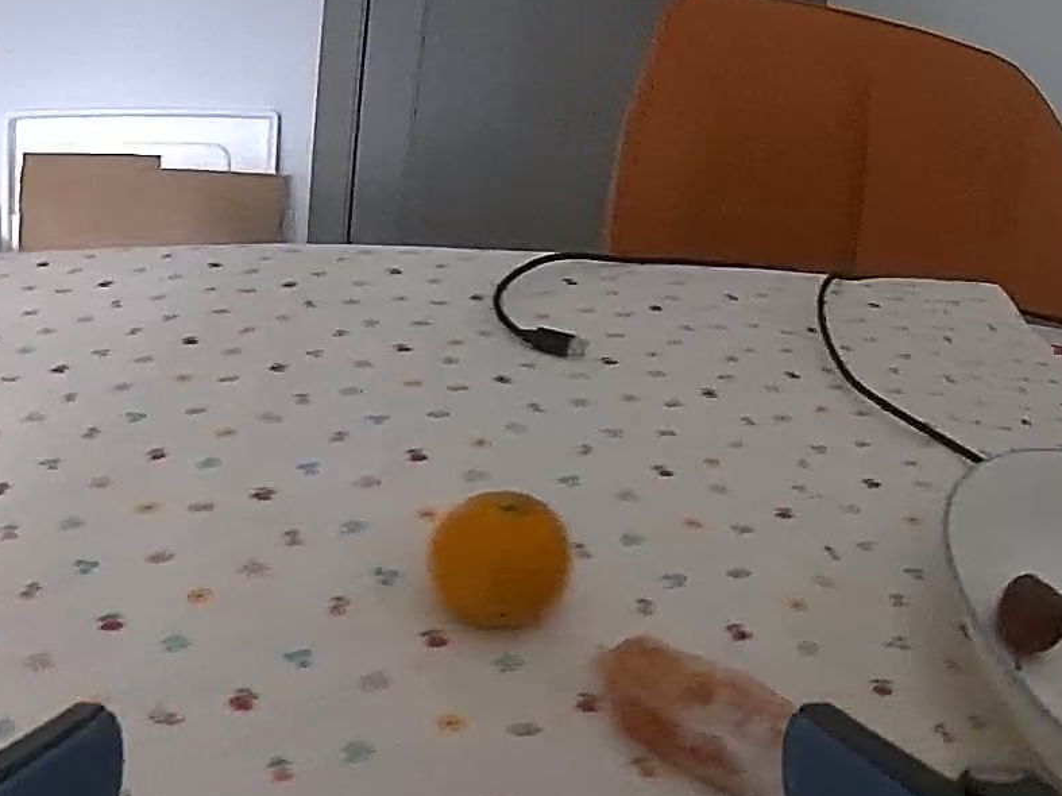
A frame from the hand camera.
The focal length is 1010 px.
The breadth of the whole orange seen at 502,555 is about thirty-eight millimetres.
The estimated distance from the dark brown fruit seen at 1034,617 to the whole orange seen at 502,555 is one hundred sixty-eight millimetres.
